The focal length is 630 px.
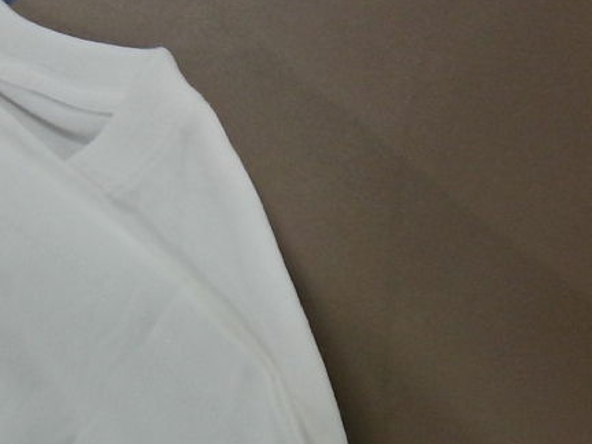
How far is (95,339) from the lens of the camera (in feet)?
0.753

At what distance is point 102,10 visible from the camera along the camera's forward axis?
0.865 ft

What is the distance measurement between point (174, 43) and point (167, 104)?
0.032m

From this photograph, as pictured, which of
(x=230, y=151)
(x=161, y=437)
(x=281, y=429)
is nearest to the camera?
(x=281, y=429)

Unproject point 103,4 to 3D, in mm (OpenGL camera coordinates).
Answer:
(-80, 90, -264)

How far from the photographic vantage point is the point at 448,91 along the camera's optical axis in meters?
0.243

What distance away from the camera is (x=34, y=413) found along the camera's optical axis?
0.751 ft

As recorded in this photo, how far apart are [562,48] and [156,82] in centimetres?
15.2

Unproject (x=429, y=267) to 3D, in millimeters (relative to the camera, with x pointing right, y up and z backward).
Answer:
(48, -17, -232)

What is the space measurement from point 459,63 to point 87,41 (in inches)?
5.73

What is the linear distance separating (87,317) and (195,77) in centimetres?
10.3

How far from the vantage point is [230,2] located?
0.850 ft

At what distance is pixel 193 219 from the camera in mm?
235

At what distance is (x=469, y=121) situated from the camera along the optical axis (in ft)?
0.789

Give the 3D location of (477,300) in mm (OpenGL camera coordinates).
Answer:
(65, -28, -228)

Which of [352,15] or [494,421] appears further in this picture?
[352,15]

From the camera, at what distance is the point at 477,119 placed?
9.45 inches

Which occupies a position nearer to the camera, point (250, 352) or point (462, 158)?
point (250, 352)

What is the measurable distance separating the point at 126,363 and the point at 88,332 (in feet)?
0.064

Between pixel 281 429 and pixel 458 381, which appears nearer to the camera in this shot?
pixel 281 429

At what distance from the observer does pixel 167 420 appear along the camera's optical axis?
21.9 centimetres

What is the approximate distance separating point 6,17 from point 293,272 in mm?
158

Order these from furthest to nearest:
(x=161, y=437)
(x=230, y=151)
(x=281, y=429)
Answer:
(x=230, y=151), (x=161, y=437), (x=281, y=429)
